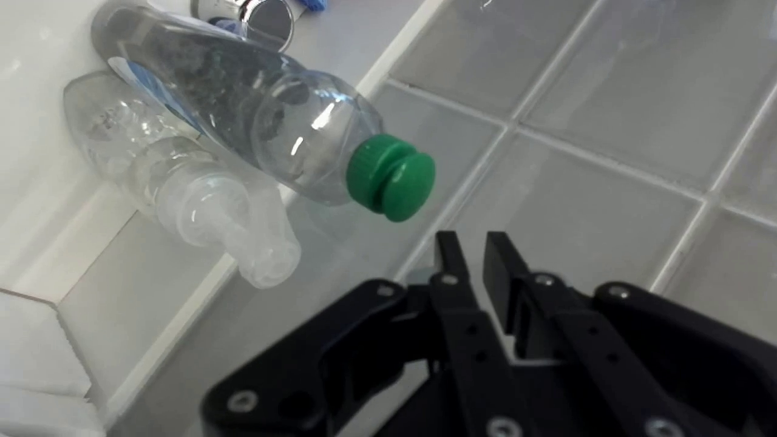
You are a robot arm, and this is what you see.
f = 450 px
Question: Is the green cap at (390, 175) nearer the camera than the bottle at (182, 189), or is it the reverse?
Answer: the green cap

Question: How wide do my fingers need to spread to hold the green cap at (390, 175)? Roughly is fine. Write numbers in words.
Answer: three centimetres

